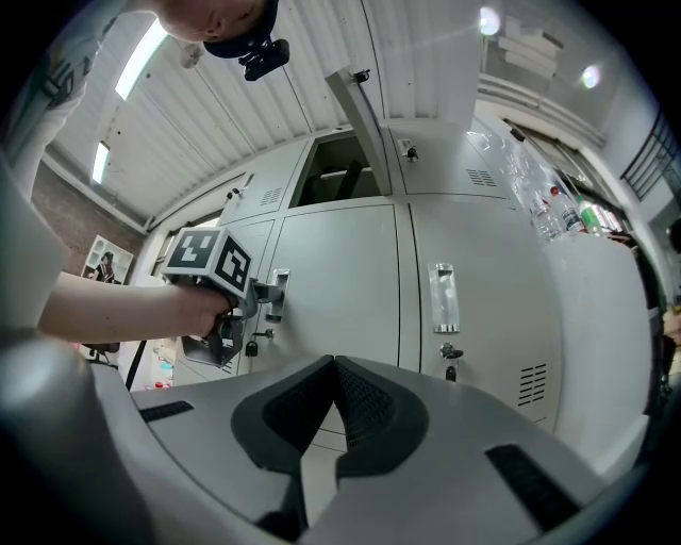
The spot at pixel <409, 216> appears at a camera distance of 11 inches.
Seen from the camera, of the spot at pixel <393, 188> and the spot at pixel <439, 250> the further one is the spot at pixel <393, 188>.
The distance between the lens and the spot at pixel <396, 320> is 9 inches.
The spot at pixel <469, 241> is at a depth of 9 inches.
The distance between the lens and the spot at pixel <345, 234> is 12 inches.
